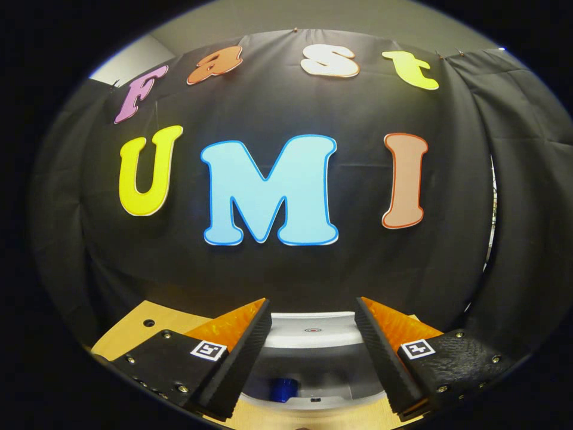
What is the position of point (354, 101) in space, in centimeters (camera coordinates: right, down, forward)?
(16.8, -35.5, 40.4)

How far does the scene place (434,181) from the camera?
43.2cm

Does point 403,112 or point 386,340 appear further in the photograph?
point 403,112

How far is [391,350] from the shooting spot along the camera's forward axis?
0.193 feet

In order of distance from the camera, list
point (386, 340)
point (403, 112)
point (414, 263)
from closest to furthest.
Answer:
point (386, 340) < point (403, 112) < point (414, 263)

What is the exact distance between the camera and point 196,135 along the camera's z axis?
44.5 centimetres

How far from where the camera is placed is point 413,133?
0.401 metres

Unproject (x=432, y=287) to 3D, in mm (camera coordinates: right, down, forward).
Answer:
(517, 299, 487)

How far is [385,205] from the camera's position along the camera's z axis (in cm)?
44.3

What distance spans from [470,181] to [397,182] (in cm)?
30.2

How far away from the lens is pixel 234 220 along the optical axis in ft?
1.519

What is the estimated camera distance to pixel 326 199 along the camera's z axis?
43.0 centimetres

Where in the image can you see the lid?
[311, 328]

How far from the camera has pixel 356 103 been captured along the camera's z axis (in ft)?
1.327

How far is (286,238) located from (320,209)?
0.114 metres

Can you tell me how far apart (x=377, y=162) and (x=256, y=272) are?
1.493ft

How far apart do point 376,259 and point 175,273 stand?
2.086 ft

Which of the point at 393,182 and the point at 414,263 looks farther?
the point at 414,263
